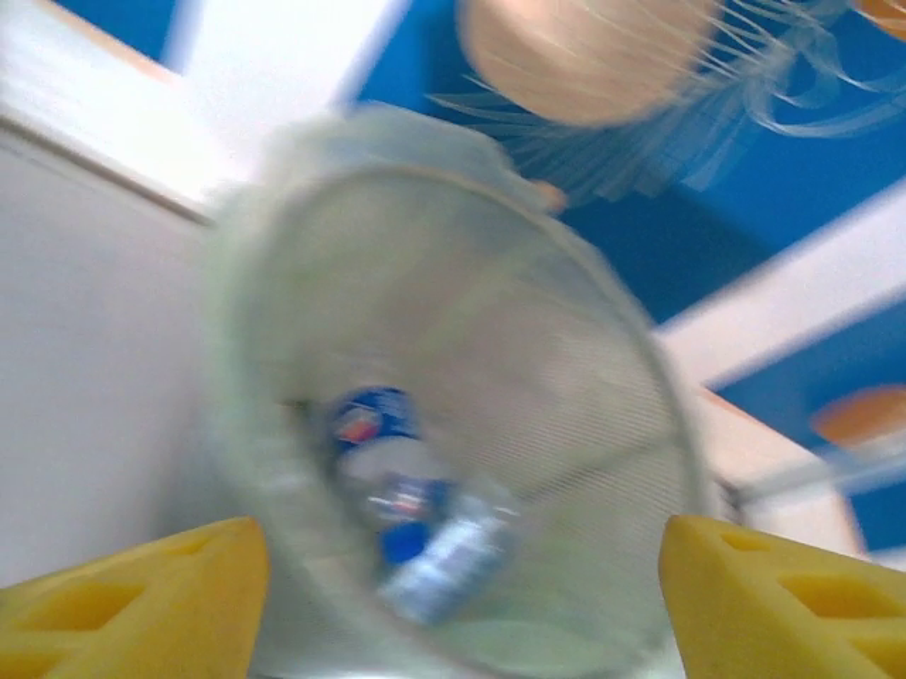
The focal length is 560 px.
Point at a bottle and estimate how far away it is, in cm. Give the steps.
Location: (473, 545)
Edges: (433, 537), (489, 582)
Span in the image = sqrt((489 - 433)**2 + (582 - 537)**2) = 72 px
Physical span ~ 4.9 cm
Depth = focal length * physical span / span in the image = 560 * 4.9 / 72 = 38.1 cm
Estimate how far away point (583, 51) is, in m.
0.405
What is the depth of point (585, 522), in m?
0.349
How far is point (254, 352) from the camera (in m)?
0.186
